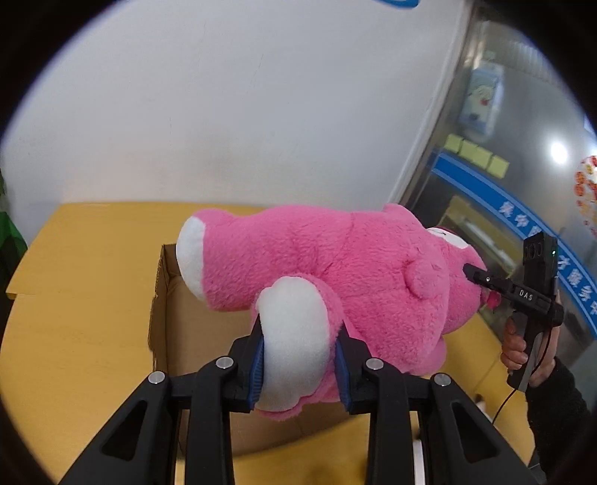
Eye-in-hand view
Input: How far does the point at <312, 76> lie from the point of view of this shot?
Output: approximately 20.6 in
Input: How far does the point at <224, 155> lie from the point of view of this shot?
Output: approximately 24.2 in
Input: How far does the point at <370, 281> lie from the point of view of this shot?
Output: approximately 5.2 in
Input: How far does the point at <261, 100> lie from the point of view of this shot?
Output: approximately 21.3 in
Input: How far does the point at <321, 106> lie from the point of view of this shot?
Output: approximately 23.3 in
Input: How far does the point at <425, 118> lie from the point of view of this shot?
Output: approximately 26.9 in
